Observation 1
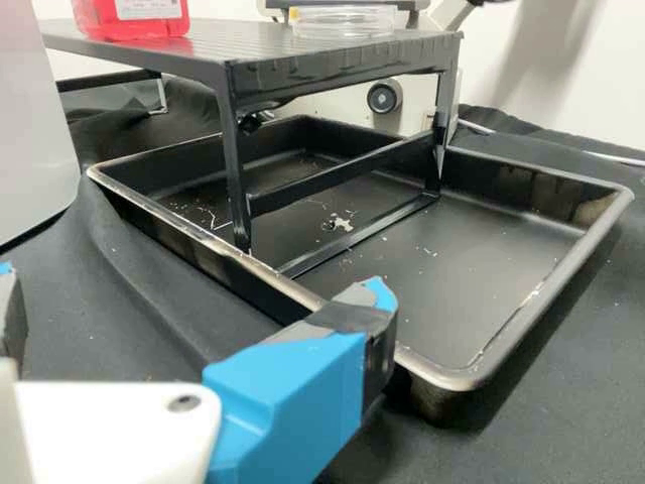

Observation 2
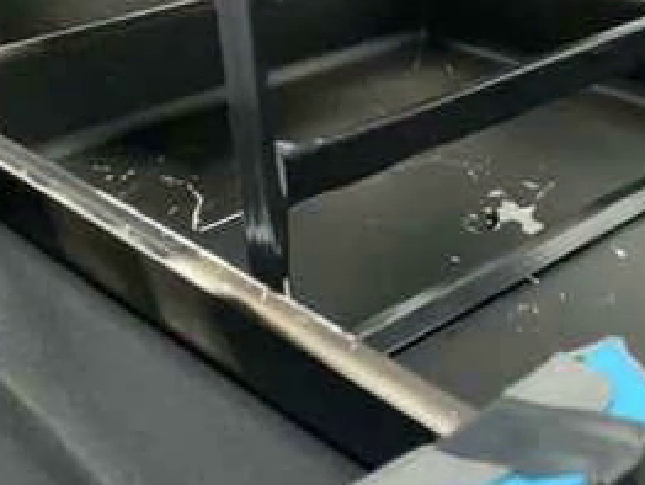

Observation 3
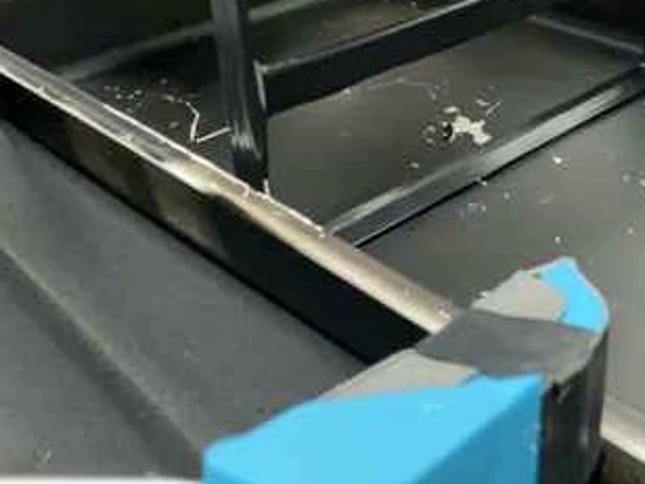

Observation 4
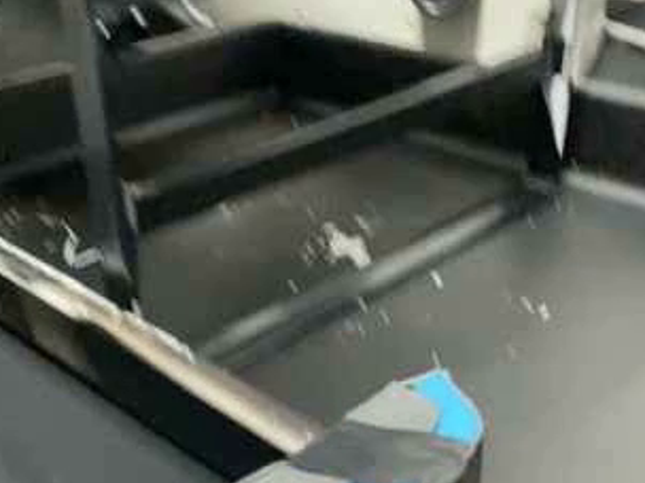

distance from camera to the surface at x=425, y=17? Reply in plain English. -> About 58.2 centimetres.
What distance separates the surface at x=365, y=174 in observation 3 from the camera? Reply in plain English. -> Roughly 37.0 centimetres from the viewpoint.
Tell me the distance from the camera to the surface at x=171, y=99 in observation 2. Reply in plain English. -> Depth: 50.2 centimetres.
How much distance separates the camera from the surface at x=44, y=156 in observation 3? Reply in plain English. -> About 38.7 centimetres.
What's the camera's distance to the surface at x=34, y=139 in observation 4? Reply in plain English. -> Roughly 48.0 centimetres.
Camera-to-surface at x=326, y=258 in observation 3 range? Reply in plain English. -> It's roughly 24.9 centimetres from the lens.
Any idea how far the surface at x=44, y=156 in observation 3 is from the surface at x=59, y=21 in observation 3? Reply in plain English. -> I get 9.6 centimetres.
